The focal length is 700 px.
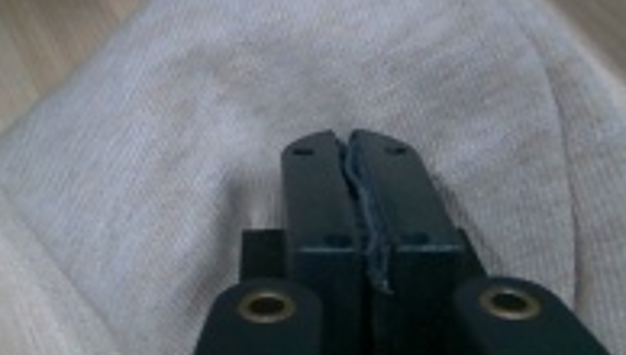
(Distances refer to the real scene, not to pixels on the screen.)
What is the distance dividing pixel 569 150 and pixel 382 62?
1.27 inches

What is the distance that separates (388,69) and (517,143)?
0.071ft

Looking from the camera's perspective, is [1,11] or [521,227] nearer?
[521,227]

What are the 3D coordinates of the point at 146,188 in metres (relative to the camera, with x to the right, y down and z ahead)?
(-0.027, 0.002, 0.114)

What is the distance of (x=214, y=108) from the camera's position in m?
0.108

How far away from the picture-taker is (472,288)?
64 mm

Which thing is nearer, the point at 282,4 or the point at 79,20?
the point at 282,4

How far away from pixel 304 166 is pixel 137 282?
4.7cm

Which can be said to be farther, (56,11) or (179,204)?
(56,11)

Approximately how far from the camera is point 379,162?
8.0cm

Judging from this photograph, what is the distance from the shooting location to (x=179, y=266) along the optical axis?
0.109m

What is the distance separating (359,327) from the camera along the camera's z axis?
67 millimetres

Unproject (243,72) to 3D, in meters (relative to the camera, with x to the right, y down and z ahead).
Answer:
(-0.011, -0.016, 0.107)

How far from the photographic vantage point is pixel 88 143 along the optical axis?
4.95 inches

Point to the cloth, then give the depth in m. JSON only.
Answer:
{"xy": [324, 11], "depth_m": 0.109}

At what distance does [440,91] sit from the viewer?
0.103 m

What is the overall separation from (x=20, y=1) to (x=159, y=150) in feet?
0.200

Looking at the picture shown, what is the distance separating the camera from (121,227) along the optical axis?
119 mm
